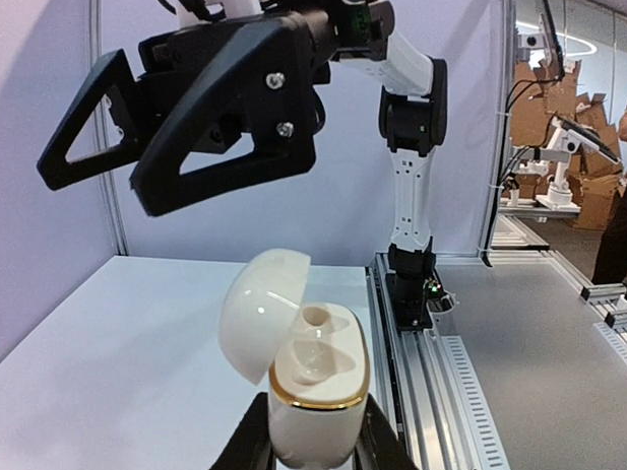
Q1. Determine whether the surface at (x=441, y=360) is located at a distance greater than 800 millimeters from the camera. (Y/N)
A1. N

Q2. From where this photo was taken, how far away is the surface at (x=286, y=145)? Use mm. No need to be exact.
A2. Roughly 135 millimeters.

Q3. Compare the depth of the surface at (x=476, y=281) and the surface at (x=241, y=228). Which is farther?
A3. The surface at (x=241, y=228) is farther.

